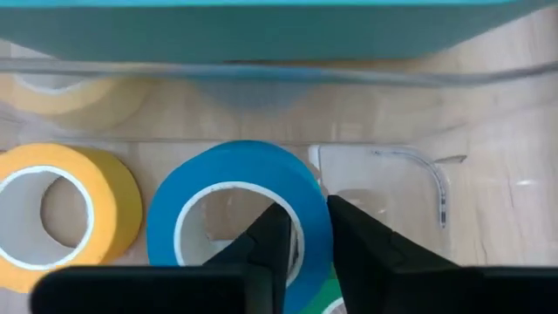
Query: How far is the yellow tape roll seen at 90,105 from me, looking through this camera (cm)? Digits only.
Result: 14.7
Query: Looking at the image, is the yellow tape roll seen at 90,105 situated on the gripper's left or right?
Result: left
